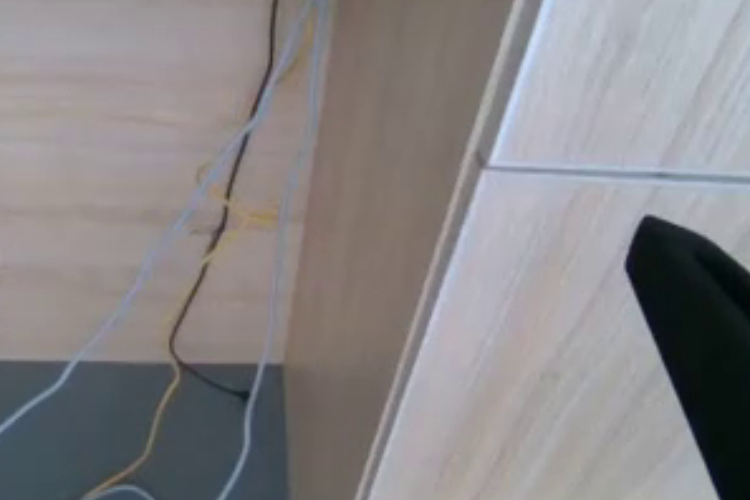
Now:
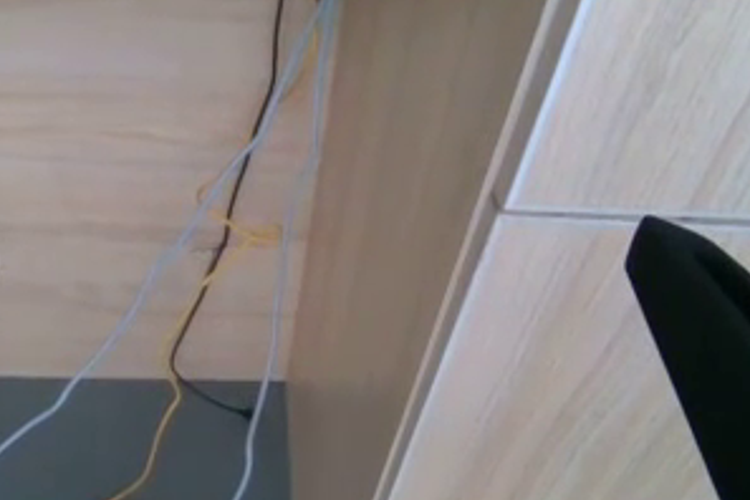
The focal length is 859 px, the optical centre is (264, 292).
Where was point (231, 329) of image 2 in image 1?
[229, 312]
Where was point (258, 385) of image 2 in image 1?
[255, 367]
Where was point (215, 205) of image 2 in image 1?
[214, 186]
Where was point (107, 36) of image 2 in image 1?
[108, 20]
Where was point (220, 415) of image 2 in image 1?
[218, 396]
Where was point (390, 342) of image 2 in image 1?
[382, 306]
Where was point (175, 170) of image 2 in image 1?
[175, 153]
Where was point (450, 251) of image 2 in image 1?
[439, 210]
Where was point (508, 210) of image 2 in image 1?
[492, 166]
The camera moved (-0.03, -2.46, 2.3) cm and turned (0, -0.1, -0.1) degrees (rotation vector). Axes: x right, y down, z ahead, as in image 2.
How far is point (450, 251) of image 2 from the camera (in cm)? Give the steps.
Same point in image 1: (439, 210)
Lens distortion: small
With the camera's turn undone = (439, 210) rotated by (0, 0.1, 0.1) degrees = (441, 210)
Disparity in y = 210 - 251 = -41 px
Pixels from centre = 210 - 292 = -82 px
Depth = (focal length × move down - pixels from centre × move ahead) / disparity = (859 × (-2.46) - (-82) × 2.3) / (-41) = (-2113.14 - (-188.6)) / (-41) = -1924.54 / (-41) = 46.9 cm
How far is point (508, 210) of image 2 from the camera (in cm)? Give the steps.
Same point in image 1: (492, 166)
Lens distortion: small
With the camera's turn undone = (492, 166) rotated by (0, 0.1, 0.1) degrees = (494, 166)
Disparity in y = 166 - 210 = -44 px
Pixels from centre = 166 - 292 = -126 px
Depth = (focal length × move down - pixels from centre × move ahead) / disparity = (859 × (-2.46) - (-126) × 2.3) / (-44) = (-2113.14 - (-289.8)) / (-44) = -1823.34 / (-44) = 41.4 cm
